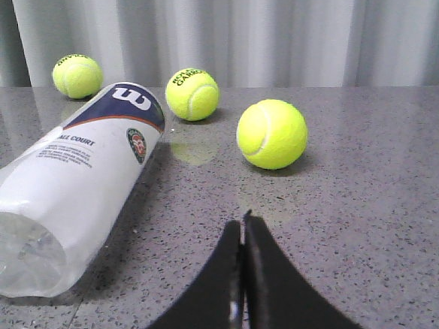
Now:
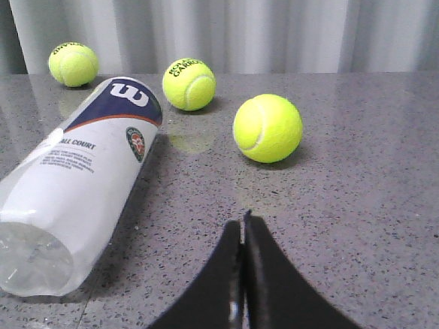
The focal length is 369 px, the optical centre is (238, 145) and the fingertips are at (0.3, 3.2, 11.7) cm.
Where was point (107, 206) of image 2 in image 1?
[105, 202]
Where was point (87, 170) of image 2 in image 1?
[85, 164]
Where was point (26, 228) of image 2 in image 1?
[17, 220]
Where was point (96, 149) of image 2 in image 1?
[95, 146]
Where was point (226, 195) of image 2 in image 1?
[229, 200]
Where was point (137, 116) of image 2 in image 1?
[139, 118]
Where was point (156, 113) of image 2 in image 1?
[159, 118]
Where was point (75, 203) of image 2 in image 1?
[70, 196]
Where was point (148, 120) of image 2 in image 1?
[150, 124]
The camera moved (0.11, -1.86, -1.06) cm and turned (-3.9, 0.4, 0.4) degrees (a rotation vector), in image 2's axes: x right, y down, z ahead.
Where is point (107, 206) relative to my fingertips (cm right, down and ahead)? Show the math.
In image 1: (105, 202)
Lens distortion: small
Without the rotation = (105, 202) rotated by (3.9, -0.4, -0.4) degrees = (104, 178)
Parallax in y = 178 - 206 = -28 px
Pixels from centre = 178 - 145 = 33 px
Depth = (focal length × move down - pixels from centre × move ahead) / parallax = (369 × (-1.86) - 33 × (-1.06)) / (-28) = (-686.34 - (-34.98)) / (-28) = -651.36 / (-28) = 23.3 cm
Right of the camera = (x - centre x) × depth / focal length = (107 - 238) × 23.3 / 369 = -8.3 cm
Down from the camera = (y - centre y) × depth / focal length = (206 - 145) × 23.3 / 369 = 3.9 cm
Offset = (right, down, depth) - fingertips = (-8.3, 3.9, 23.3) - (0.3, 3.2, 11.7) = (-8.6, 0.7, 11.6) cm
Would closing now pinch that exact spot? no
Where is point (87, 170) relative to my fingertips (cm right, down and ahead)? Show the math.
In image 1: (85, 164)
Lens distortion: small
Without the rotation = (85, 164) rotated by (3.9, -0.4, -0.4) degrees = (82, 140)
Parallax in y = 140 - 170 = -30 px
Pixels from centre = 140 - 145 = -5 px
Depth = (focal length × move down - pixels from centre × move ahead) / parallax = (369 × (-1.86) - (-5) × (-1.06)) / (-30) = (-686.34 - 5.3) / (-30) = -691.64 / (-30) = 23.1 cm
Right of the camera = (x - centre x) × depth / focal length = (87 - 238) × 23.1 / 369 = -9.5 cm
Down from the camera = (y - centre y) × depth / focal length = (170 - 145) × 23.1 / 369 = 1.6 cm
Offset = (right, down, depth) - fingertips = (-9.5, 1.6, 23.1) - (0.3, 3.2, 11.7) = (-9.8, -1.6, 11.4) cm
Would closing now pinch that exact spot? no
